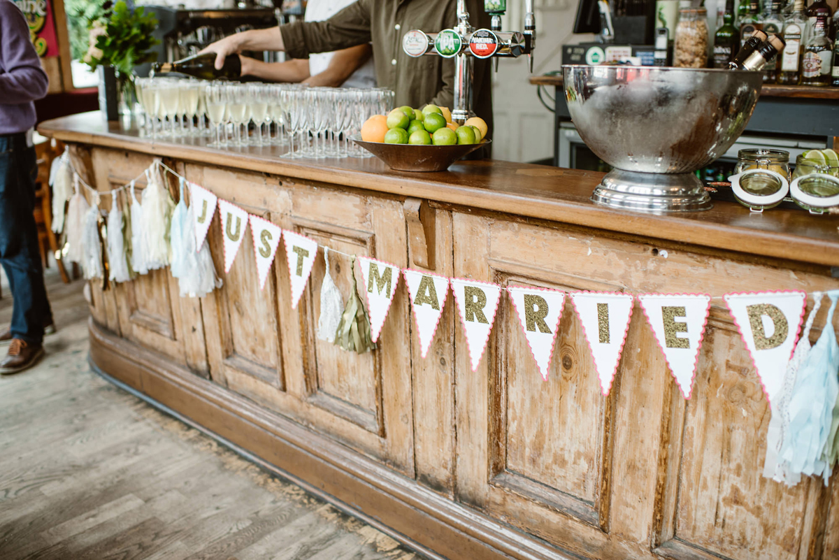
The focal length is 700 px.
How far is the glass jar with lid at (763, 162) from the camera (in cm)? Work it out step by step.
Endpoints: (735, 167), (790, 175)
Physical size ~ 10.4 cm
Size in the image = sqrt((790 - 735)**2 + (175 - 167)**2) = 56 px
Distance from the camera = focal length * physical size / size in the image = 700 * 10.4 / 56 = 130.0 cm
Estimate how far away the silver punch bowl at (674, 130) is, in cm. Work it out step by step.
Endpoints: (563, 86), (762, 86)
Physical size ~ 35.4 cm
Size in the image = 762 - 563 = 199 px
Distance from the camera = focal length * physical size / size in the image = 700 * 35.4 / 199 = 124.5 cm
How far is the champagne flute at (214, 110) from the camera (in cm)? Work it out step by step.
Endpoints: (215, 81), (218, 147)
Physical size ~ 21.3 cm
Size in the image = sqrt((218 - 215)**2 + (147 - 81)**2) = 66 px
Distance from the camera = focal length * physical size / size in the image = 700 * 21.3 / 66 = 225.9 cm
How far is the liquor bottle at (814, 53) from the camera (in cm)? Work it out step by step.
Endpoints: (821, 13), (813, 86)
Physical size ~ 30.7 cm
Size in the image = sqrt((821 - 813)**2 + (86 - 13)**2) = 73 px
Distance from the camera = focal length * physical size / size in the image = 700 * 30.7 / 73 = 294.4 cm
